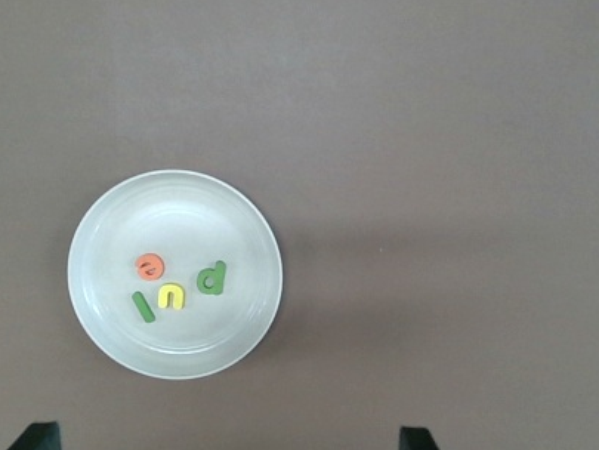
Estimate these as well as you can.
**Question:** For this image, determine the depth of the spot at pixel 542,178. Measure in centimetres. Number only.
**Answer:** 55.3

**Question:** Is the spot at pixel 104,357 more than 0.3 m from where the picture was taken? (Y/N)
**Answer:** Y

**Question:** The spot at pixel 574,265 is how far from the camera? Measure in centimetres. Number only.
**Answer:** 56.7

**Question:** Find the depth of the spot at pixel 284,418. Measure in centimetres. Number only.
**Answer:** 57.3

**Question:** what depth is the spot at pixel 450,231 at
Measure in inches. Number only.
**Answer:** 21.9

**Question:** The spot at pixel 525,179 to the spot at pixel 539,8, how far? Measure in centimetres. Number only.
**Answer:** 15.6

